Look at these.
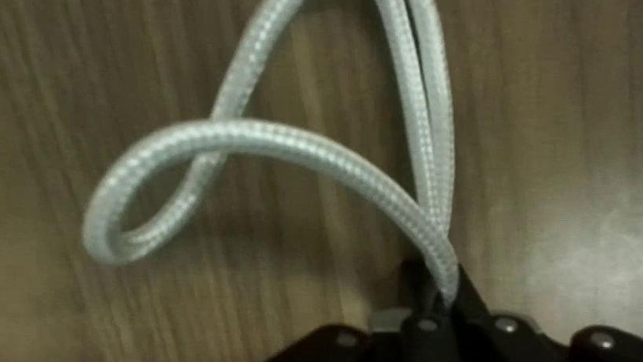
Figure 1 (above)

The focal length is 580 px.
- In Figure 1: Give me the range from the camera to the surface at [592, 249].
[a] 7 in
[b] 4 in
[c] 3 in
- a
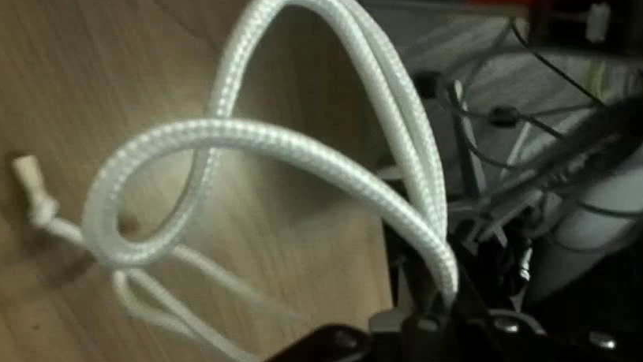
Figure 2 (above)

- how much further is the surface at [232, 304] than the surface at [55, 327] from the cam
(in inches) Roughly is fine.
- 3 in.
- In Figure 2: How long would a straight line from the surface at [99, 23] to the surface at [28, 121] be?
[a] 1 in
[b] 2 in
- b
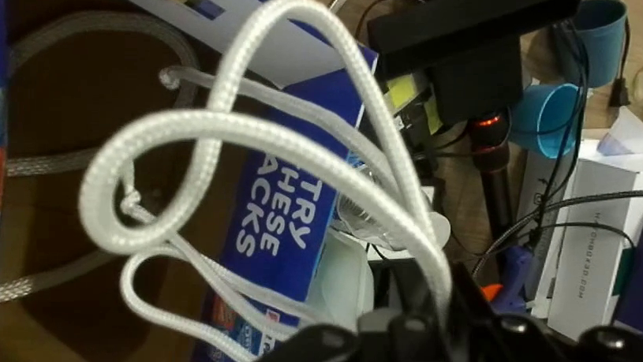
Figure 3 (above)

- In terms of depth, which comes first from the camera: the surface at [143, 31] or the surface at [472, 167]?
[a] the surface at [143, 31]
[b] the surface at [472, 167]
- a
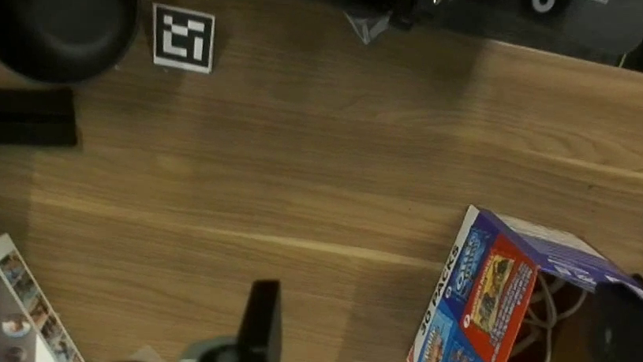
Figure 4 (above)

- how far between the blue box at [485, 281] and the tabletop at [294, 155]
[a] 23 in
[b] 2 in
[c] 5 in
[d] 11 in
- d
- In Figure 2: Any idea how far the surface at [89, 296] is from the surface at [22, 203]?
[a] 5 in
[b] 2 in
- b
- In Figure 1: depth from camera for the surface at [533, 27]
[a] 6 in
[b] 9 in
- a
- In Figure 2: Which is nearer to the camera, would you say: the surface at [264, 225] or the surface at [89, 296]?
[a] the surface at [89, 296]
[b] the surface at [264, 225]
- a
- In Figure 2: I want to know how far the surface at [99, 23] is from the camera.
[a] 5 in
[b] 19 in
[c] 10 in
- c
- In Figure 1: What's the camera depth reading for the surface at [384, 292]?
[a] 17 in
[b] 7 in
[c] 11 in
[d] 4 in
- b
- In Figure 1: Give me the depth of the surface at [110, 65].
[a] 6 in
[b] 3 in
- a
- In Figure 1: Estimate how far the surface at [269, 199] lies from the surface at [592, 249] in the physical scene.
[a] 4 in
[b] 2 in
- a
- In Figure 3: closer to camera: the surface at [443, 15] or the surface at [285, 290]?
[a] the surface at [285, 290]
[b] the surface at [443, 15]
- a
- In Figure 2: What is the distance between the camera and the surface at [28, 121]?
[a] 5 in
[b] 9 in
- b
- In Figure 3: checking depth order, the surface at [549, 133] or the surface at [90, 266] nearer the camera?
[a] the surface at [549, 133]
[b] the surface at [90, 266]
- b
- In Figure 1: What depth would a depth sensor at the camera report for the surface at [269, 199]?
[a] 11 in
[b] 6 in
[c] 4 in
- b
